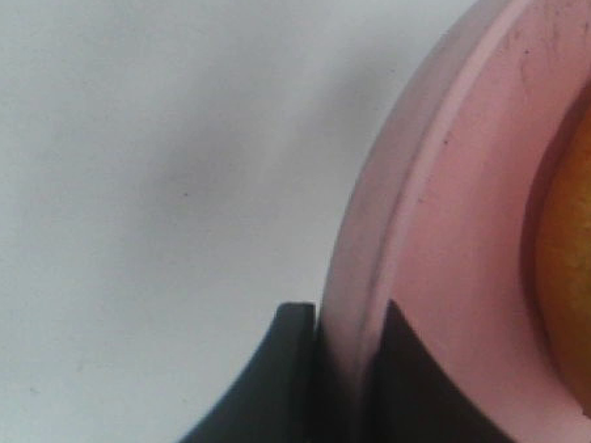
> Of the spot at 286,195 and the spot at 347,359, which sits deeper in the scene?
The spot at 286,195 is more distant.
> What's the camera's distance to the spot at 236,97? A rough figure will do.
Roughly 10 inches from the viewpoint.
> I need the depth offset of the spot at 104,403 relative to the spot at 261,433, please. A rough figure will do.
The spot at 104,403 is farther by 6 inches.
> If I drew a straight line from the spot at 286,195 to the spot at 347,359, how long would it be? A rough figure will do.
I get 7 inches.
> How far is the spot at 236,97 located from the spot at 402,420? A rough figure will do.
Somewhere around 7 inches.
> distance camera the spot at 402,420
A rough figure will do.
The camera is 3 inches from the spot at 402,420.
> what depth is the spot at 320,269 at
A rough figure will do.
11 inches, roughly.
